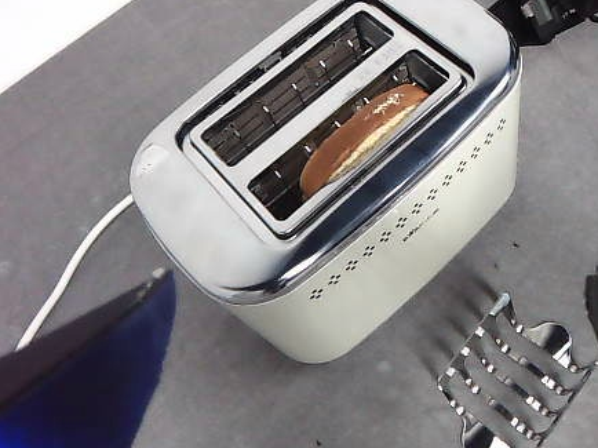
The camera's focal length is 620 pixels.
In the photo, the bread at (353,141) is found to the left of the gripper.
In the photo, the toaster at (313,272) is found to the left of the gripper.
In camera coordinates, the toaster at (313,272) has a depth of 34.8 cm.
